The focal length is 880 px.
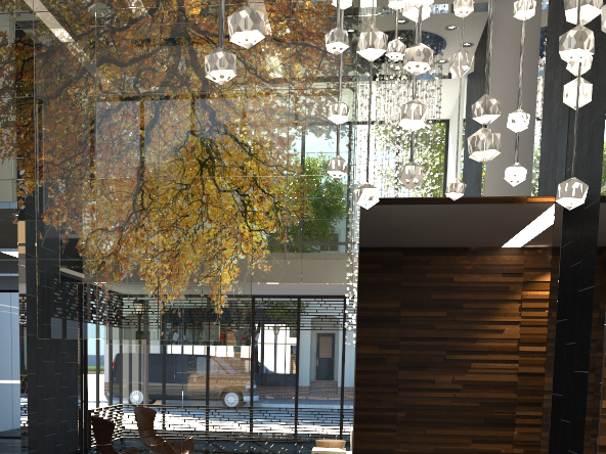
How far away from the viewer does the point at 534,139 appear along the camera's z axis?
728 cm

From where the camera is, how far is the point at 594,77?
6.61m

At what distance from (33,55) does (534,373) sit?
242 inches

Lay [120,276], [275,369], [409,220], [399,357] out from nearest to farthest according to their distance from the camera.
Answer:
[120,276] < [275,369] < [409,220] < [399,357]

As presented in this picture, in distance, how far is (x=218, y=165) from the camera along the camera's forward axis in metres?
6.46

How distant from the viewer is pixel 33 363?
727 centimetres

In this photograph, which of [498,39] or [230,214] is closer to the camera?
[230,214]

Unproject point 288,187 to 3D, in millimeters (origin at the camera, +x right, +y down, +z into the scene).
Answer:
(-107, -255, 6404)

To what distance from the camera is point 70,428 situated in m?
7.17

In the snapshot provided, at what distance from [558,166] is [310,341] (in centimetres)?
226

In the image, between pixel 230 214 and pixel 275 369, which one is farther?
pixel 275 369

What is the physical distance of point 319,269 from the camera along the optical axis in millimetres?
7233

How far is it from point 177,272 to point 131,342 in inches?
46.5

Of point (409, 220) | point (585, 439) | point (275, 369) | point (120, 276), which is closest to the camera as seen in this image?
point (585, 439)

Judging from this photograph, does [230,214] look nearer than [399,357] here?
Yes

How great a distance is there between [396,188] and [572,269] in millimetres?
1480

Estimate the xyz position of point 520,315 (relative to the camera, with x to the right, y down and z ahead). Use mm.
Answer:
(2374, 968, 9973)

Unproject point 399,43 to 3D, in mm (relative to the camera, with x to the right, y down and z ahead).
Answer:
(162, -301, 1686)

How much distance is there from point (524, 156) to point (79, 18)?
3419 millimetres

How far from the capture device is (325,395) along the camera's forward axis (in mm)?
7082

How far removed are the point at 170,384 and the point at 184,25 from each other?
8.74 feet

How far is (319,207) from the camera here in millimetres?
6373

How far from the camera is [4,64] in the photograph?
21.9 feet
